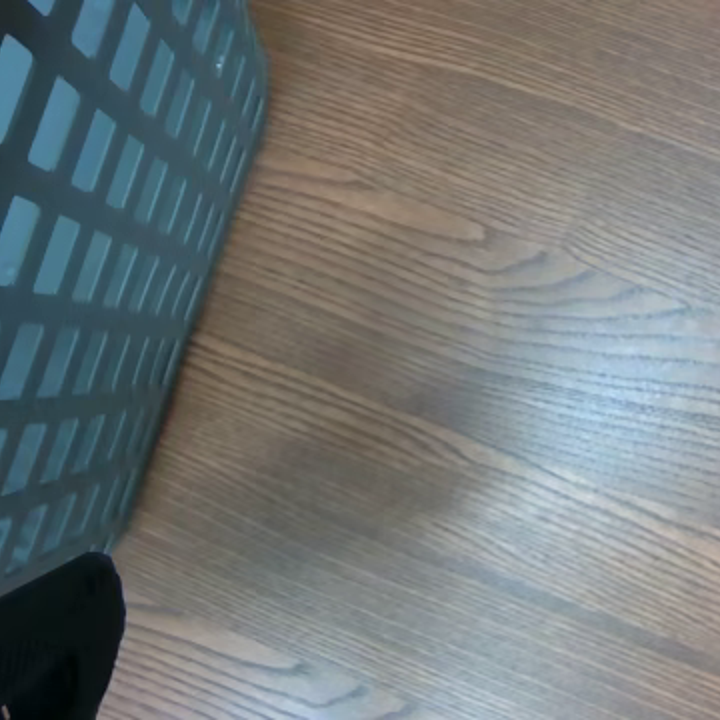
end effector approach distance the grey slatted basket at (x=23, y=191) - 0.114 m
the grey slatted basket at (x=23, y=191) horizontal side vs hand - Left
